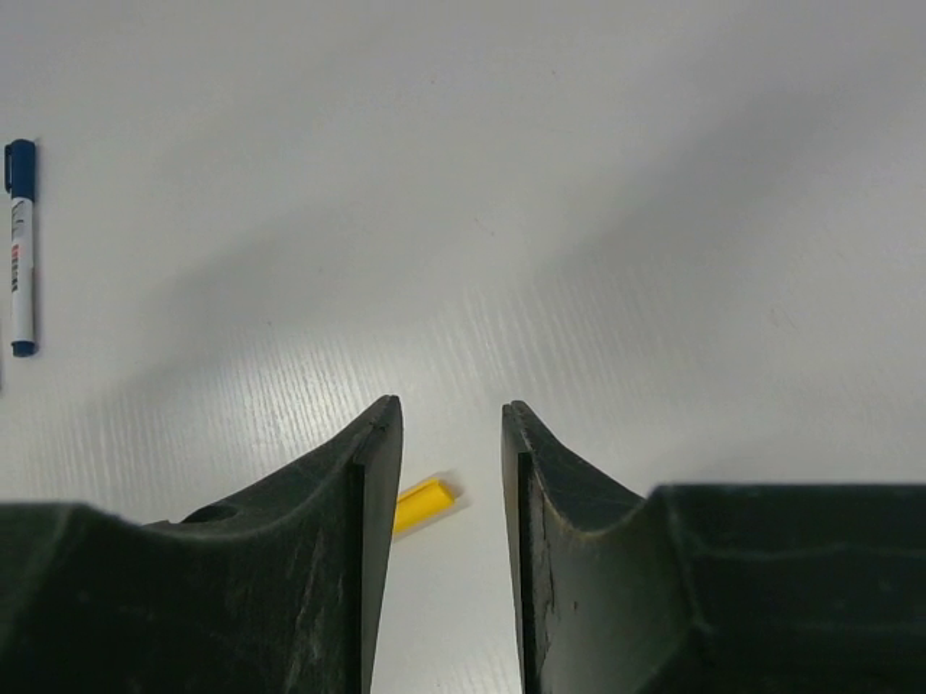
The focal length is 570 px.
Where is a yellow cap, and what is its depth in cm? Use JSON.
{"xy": [428, 498], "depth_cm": 24.3}
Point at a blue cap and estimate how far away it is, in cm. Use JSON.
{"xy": [20, 165], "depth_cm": 35.2}
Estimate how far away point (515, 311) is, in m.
0.253
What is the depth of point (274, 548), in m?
0.064
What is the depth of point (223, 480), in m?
0.278
